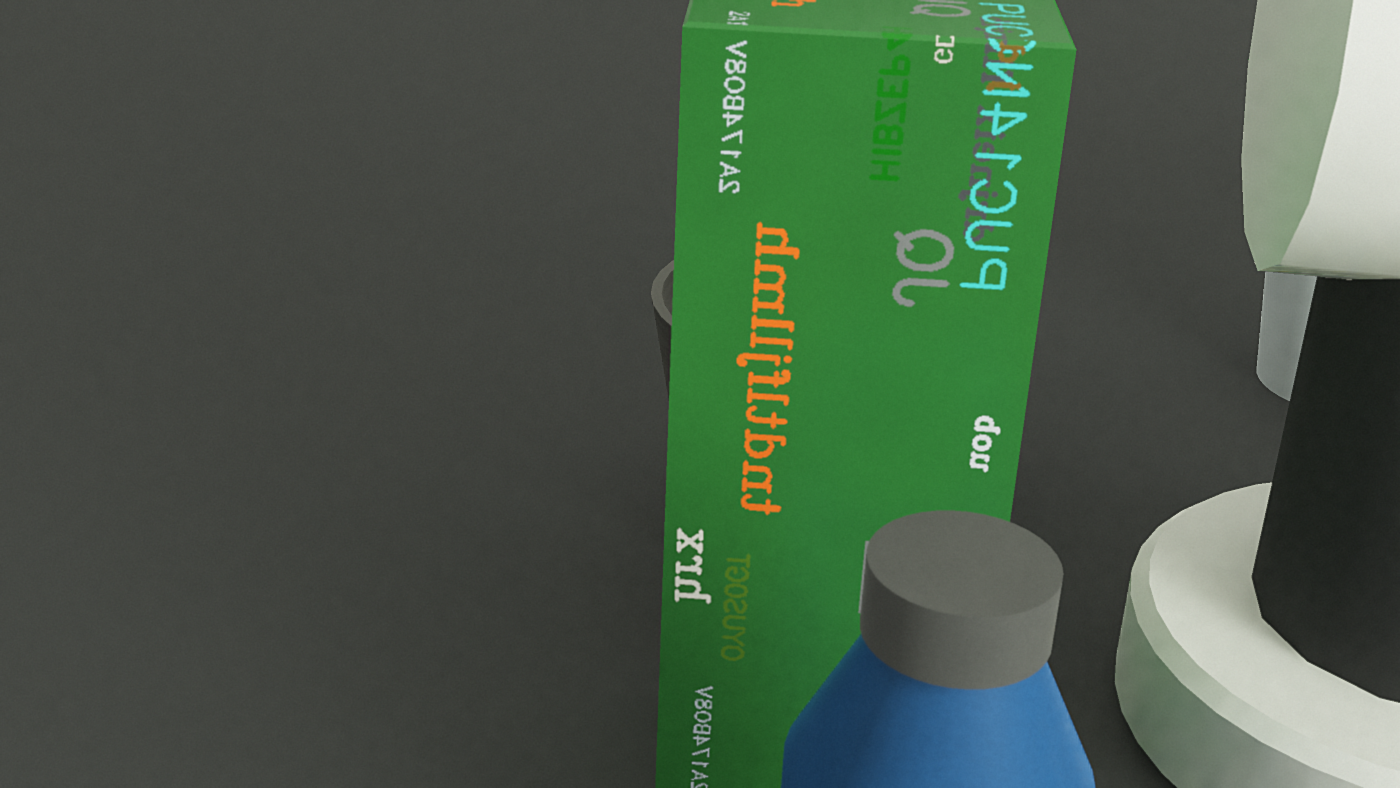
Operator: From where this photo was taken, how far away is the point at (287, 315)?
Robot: 64.1 centimetres
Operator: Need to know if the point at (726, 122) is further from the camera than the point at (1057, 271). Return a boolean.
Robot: False
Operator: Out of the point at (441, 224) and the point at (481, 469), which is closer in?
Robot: The point at (481, 469)
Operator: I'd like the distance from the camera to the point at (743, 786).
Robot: 37.6 centimetres
